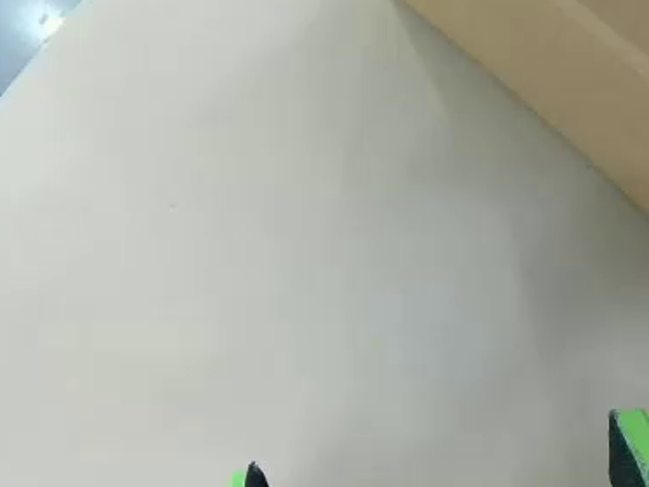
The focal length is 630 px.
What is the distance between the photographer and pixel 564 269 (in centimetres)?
23.1

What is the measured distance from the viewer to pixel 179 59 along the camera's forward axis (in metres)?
0.296

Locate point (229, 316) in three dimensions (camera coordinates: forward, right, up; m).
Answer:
(0.271, -0.041, -0.032)

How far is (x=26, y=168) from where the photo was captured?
0.319m

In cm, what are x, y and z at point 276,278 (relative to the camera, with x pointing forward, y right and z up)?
(26.6, -2.0, -1.5)

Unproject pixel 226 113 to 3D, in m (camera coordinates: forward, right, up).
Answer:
(0.284, -0.046, 0.060)

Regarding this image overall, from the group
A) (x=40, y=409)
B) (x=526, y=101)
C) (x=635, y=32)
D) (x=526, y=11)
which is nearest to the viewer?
(x=635, y=32)

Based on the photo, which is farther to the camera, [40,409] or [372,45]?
[40,409]

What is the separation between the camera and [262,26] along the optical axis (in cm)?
28.5

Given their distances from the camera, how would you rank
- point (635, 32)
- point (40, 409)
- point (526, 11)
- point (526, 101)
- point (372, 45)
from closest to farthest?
point (635, 32) < point (526, 11) < point (526, 101) < point (372, 45) < point (40, 409)

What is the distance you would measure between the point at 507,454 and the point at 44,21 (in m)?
1.658

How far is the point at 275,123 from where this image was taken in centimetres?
27.6

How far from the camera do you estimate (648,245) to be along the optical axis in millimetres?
222

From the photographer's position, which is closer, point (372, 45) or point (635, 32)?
point (635, 32)

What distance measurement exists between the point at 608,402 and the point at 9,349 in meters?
0.293

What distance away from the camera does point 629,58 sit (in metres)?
0.136

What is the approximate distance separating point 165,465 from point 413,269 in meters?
0.144

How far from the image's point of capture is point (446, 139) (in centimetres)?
25.1

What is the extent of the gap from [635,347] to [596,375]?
19 mm

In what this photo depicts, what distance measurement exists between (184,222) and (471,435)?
156 mm

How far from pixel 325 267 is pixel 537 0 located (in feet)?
0.464

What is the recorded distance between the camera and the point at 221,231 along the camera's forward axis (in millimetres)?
277

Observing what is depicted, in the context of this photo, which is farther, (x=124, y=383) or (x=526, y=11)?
(x=124, y=383)
